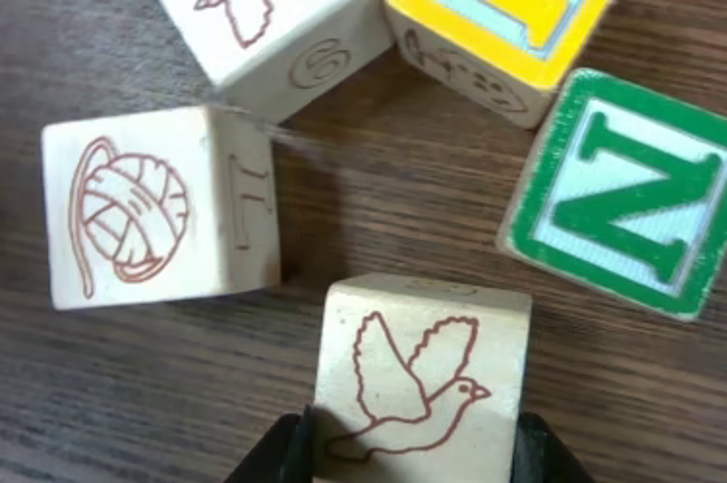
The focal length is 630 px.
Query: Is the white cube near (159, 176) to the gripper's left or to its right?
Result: left
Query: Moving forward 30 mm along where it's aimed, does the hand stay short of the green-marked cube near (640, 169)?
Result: no
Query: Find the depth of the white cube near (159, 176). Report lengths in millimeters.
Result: approx. 97 mm
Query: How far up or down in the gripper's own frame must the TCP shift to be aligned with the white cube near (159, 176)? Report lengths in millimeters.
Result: 36 mm up
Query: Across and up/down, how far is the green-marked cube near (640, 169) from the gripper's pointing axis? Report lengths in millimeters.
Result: 33 mm right / 40 mm up
